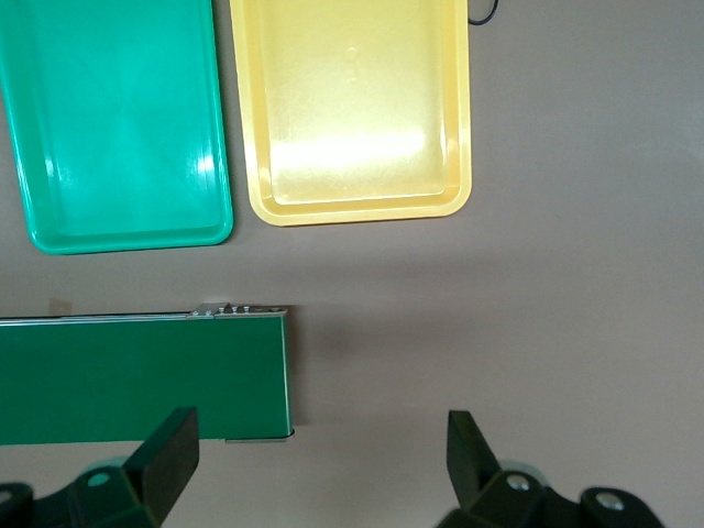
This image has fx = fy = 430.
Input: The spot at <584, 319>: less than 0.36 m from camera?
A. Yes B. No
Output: B
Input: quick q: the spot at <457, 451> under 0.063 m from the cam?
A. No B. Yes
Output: A
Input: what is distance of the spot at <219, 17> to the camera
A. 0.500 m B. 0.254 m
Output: A
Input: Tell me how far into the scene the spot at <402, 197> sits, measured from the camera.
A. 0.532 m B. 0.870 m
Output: A
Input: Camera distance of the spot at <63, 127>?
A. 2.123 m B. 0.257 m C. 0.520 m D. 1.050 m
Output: C
